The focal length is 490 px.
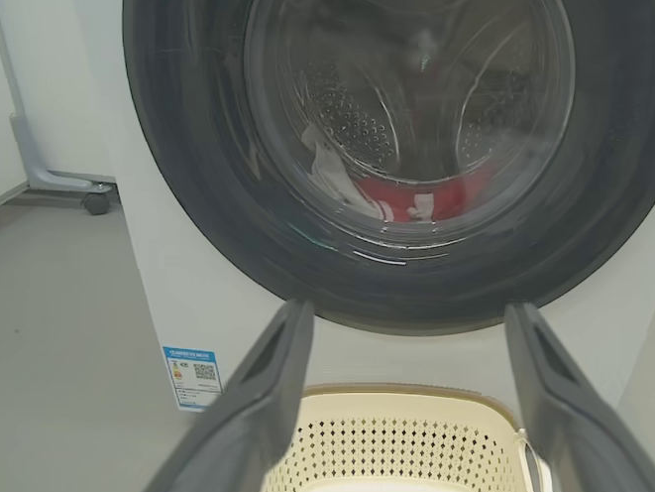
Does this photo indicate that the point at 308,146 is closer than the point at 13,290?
Yes

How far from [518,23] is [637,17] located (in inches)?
3.88

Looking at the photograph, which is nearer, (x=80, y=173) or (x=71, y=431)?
(x=71, y=431)

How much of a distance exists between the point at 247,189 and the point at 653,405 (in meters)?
0.694

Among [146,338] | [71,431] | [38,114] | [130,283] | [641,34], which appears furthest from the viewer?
[38,114]

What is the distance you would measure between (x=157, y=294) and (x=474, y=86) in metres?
0.420

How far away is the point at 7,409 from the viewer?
2.495 ft

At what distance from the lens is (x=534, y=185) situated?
0.451 m

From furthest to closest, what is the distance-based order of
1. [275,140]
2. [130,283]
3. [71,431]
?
[130,283], [71,431], [275,140]

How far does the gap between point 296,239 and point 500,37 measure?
26.8cm

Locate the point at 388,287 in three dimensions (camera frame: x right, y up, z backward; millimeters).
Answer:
(61, -43, -484)

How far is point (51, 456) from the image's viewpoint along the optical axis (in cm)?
67.8

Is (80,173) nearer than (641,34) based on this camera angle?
No

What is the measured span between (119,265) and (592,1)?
1027mm

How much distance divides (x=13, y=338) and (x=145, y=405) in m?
0.318

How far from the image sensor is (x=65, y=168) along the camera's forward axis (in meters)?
1.366

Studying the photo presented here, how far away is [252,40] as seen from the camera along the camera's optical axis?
466 millimetres

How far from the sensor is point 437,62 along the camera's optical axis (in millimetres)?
466

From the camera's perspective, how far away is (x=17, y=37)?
3.951ft

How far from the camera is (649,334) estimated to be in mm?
840

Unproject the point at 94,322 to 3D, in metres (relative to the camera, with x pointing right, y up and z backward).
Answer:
(-0.410, -0.141, -0.943)

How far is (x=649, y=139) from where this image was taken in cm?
36.2

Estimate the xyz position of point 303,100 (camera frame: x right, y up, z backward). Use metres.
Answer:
(-0.022, 0.144, -0.507)
